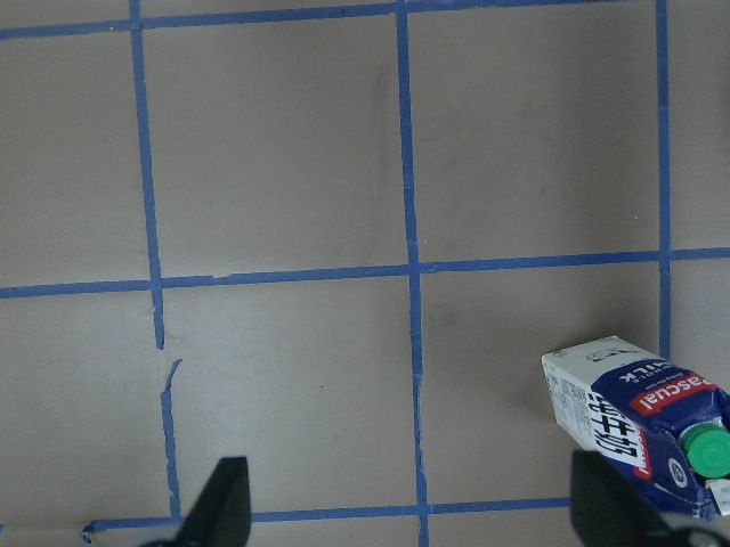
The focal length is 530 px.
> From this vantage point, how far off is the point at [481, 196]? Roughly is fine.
It's 495 mm away.
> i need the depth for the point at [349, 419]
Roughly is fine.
516 mm.
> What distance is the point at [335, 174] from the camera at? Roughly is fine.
493 mm, roughly.
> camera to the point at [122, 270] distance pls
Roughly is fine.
About 503 mm from the camera.
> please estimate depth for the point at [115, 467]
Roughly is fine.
522 mm from the camera.
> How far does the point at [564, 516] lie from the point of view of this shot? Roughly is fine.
Somewhere near 524 mm.
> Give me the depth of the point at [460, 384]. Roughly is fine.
The depth is 512 mm.
